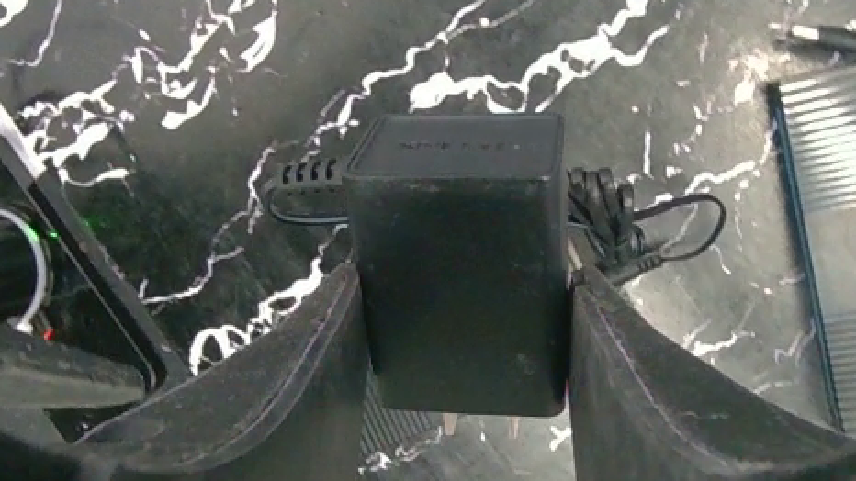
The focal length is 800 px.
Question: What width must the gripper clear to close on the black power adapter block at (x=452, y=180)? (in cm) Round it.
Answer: ~3 cm.

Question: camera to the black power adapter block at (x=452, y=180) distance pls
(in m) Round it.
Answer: ~0.12 m.

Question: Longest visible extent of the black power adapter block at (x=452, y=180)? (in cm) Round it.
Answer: ~5 cm.

